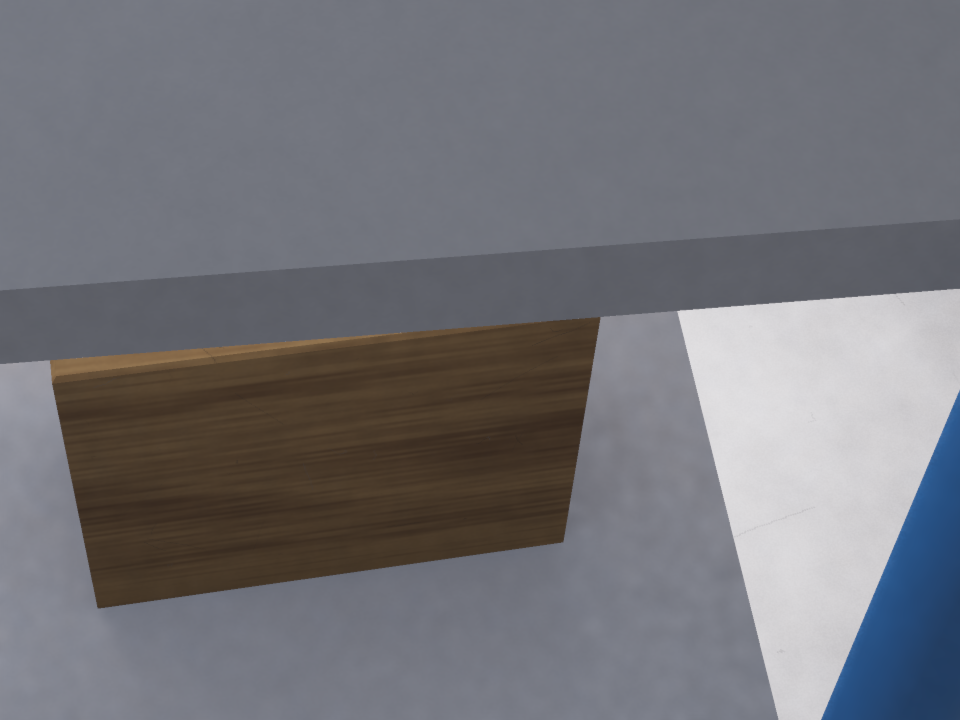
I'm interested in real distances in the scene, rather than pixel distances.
The distance of pixel (690, 663) from pixel (52, 289) is about 21 centimetres.
Pixel (52, 289) appears at a camera distance of 20 centimetres.
Looking through the camera, pixel (585, 296) is about 21 centimetres away.
The distance from the camera to pixel (690, 663) is 38 centimetres.
